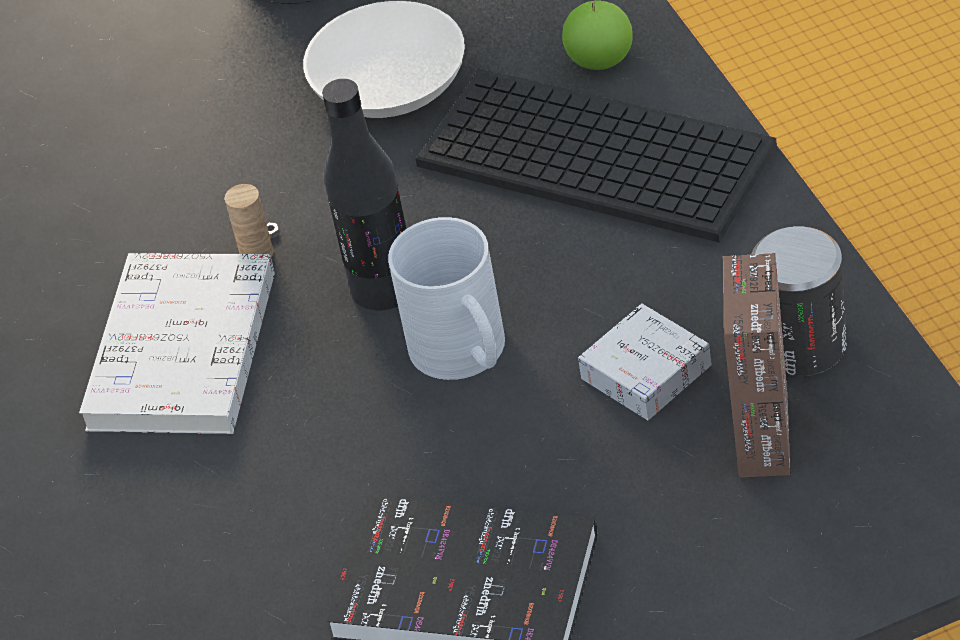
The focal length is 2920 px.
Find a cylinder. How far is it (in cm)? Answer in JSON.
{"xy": [248, 220], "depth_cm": 257.1}
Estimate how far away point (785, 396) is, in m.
2.35
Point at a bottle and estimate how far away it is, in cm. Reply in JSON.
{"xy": [361, 198], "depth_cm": 245.4}
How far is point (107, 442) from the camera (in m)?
2.48
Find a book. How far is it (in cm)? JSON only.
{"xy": [178, 343], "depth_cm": 252.2}
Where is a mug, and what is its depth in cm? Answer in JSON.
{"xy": [447, 298], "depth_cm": 241.1}
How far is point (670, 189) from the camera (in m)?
2.58
